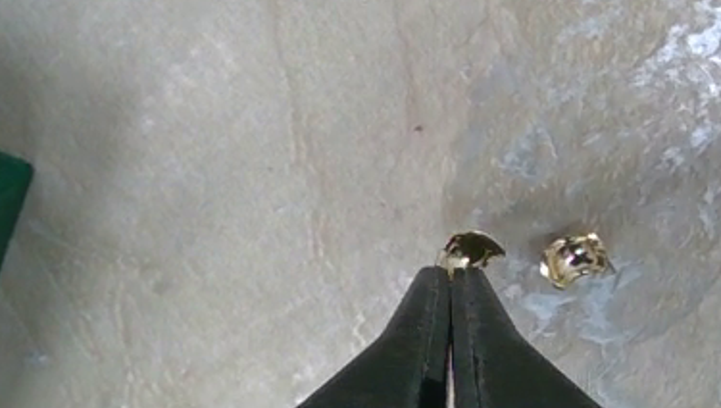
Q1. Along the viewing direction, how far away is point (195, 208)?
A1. 16.7 cm

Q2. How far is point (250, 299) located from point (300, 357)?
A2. 1.6 cm

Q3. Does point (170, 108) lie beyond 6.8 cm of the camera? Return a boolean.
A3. true

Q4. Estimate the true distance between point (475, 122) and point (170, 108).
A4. 5.7 cm

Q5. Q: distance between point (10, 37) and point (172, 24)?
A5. 3.0 cm

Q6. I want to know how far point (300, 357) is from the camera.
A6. 17.7 cm

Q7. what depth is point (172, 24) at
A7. 15.4 cm

